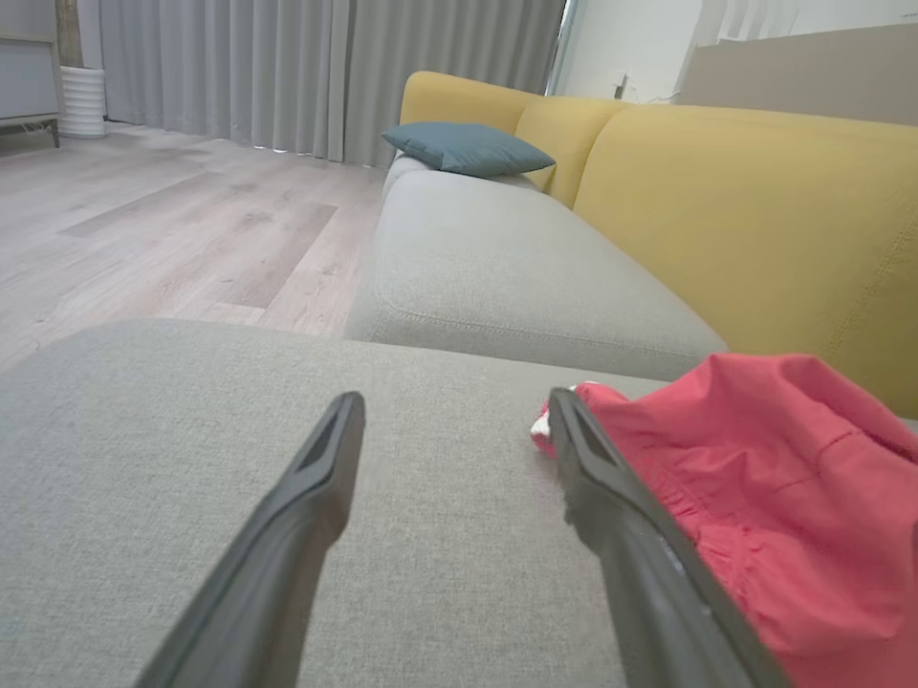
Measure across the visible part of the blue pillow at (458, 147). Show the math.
Actual size ≈ 62.7 cm
Edges: (385, 138), (553, 159)
Size in pixels = √((553 − 385)² + (159 − 138)²) = 169 px
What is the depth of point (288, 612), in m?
0.063
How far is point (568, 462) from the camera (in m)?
0.089
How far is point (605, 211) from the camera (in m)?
1.305
